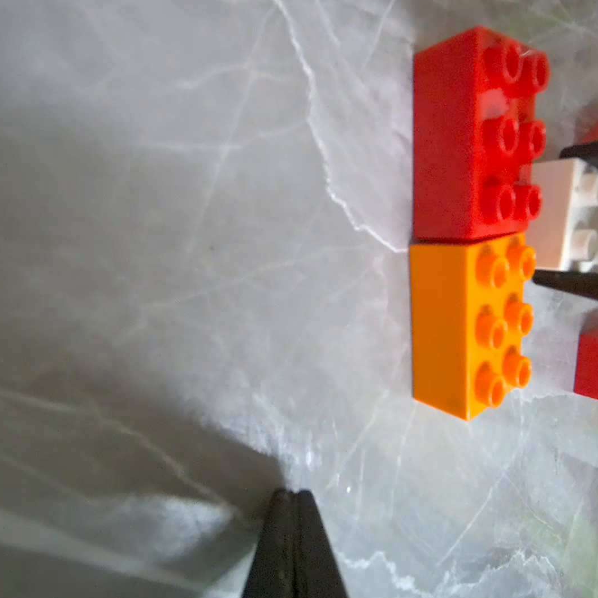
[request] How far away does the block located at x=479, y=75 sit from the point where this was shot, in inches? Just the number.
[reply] 3.7
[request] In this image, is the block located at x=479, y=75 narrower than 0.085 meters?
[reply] yes
